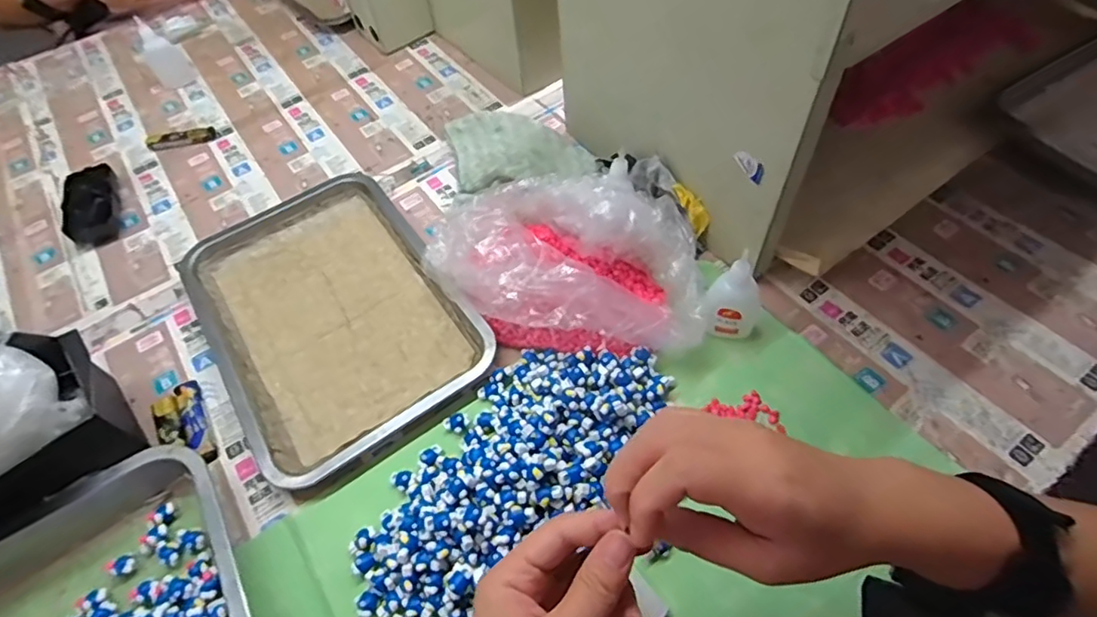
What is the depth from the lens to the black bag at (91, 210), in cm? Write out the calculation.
Edge pixels: (91, 166), (91, 248)
Actual size parallel to the image plane ≈ 8.9 cm
Size in pixels = 248 − 166 = 82 px
Focal length ≈ 570 px
Depth = focal length × actual size ÷ size in pixels = 570 × 8.9 ÷ 82 = 61.9 cm
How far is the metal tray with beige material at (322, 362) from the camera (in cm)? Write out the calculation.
Edge pixels: (284, 200), (405, 443)
Actual size parallel to the image plane ≈ 25.5 cm
Size in pixels = √((405 − 284)² + (443 − 200)²) = 271 px
Depth = focal length × actual size ÷ size in pixels = 570 × 25.5 ÷ 271 = 53.6 cm
